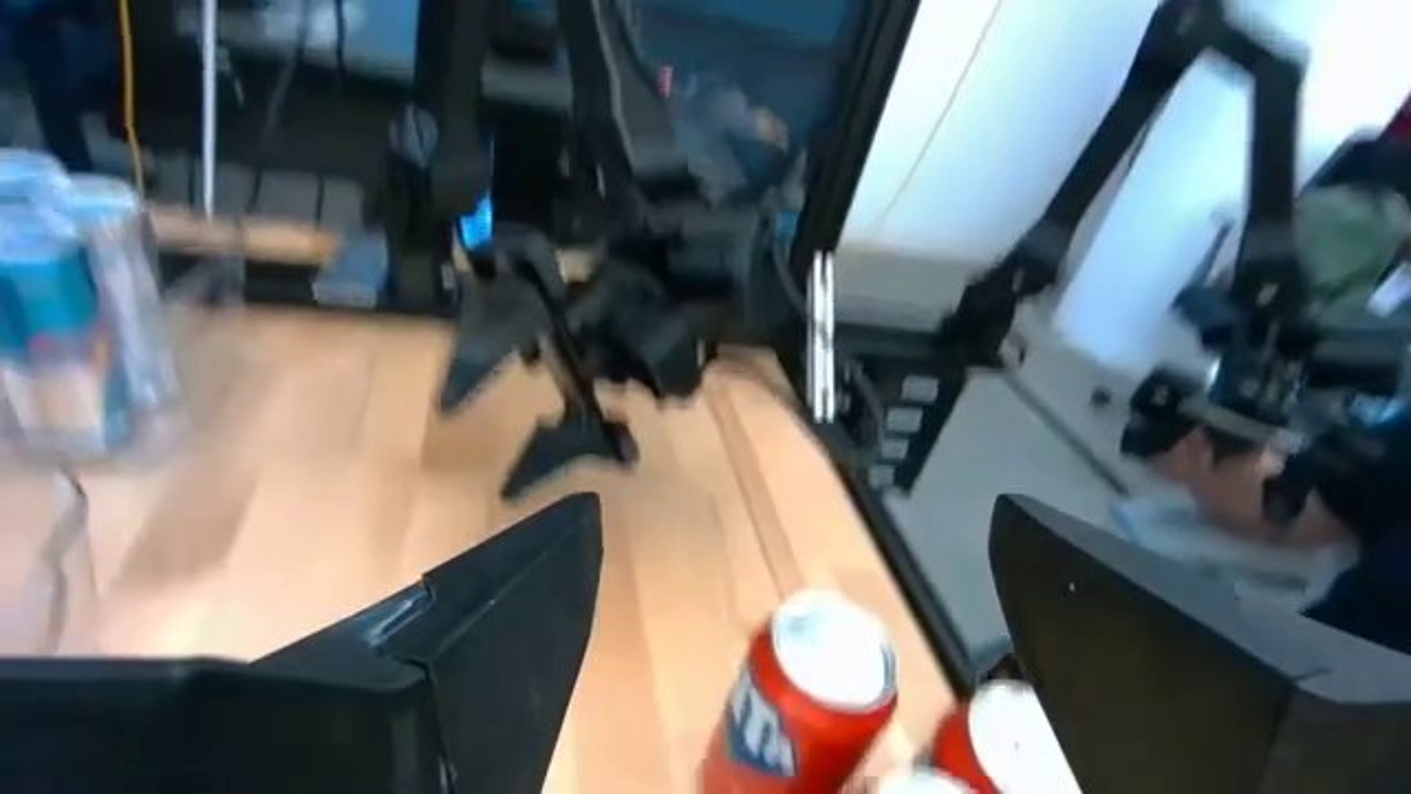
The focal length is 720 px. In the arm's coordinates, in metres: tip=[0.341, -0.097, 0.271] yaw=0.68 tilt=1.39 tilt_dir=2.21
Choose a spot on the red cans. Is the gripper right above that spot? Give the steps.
Red cans: at (805, 695)
Where the gripper would land: below the picture
Error right in the picture ≈ 0.063 m
Error up in the picture ≈ 0.098 m
Picture right, in the arm's axes = (cos(yaw), sin(yaw)) = (cos(0.68), sin(0.68)) = (0.778, 0.629)
Picture up, in the arm's axes = (-sin(yaw), cos(yaw)) = (-0.629, 0.778)
Move = error right · picture right + error up · picture up = 0.063 · (0.778, 0.629) + 0.098 · (-0.629, 0.778) = (-0.013, 0.116) m
Goal = tip + move = (0.341, -0.097) + (-0.013, 0.116) = (0.328, 0.019) m
Length of the move = √((-0.013)² + 0.116²) = 0.117 m
Lined up (within 0.02 m)? 0.117 ≥ 0.02, so no
